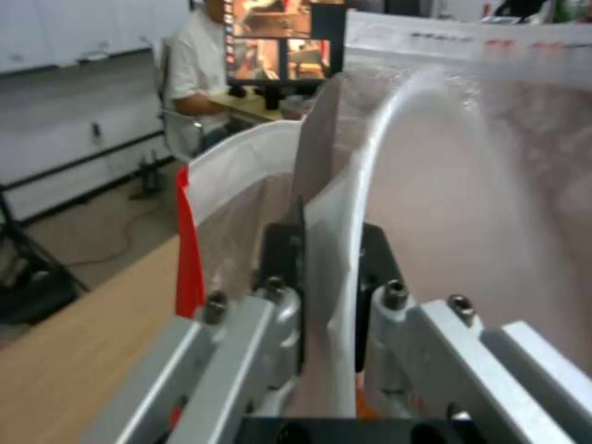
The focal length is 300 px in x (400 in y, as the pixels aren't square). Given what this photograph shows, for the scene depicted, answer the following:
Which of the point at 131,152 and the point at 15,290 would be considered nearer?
the point at 15,290

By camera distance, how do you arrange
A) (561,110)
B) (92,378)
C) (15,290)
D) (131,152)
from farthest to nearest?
(131,152), (15,290), (92,378), (561,110)

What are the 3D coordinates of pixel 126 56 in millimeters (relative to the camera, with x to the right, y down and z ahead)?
(-1386, -1028, 2457)

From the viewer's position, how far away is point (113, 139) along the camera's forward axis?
103.67 inches

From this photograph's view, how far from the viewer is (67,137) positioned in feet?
7.741

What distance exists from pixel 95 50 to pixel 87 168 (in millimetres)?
728

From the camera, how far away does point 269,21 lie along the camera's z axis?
3.803 feet

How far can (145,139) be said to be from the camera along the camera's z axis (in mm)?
2827

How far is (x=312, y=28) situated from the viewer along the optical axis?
1.179 m

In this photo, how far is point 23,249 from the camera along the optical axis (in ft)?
5.574

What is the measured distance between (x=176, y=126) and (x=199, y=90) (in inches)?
10.23

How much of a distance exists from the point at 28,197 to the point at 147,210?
82.6 cm

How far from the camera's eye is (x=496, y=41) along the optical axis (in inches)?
10.37

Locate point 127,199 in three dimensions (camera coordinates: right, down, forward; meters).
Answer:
(-1.468, -0.154, 2.630)

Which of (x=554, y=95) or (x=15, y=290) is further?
(x=15, y=290)

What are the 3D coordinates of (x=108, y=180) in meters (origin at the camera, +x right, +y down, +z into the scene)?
(-1.660, -0.284, 2.663)

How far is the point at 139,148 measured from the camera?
9.217 feet

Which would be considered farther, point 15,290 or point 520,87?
point 15,290

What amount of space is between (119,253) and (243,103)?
1329 mm

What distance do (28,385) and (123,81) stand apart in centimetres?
267.7

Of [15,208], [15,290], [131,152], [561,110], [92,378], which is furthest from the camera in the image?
[131,152]

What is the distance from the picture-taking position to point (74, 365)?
427 millimetres

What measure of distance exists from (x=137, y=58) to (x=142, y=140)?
0.538m
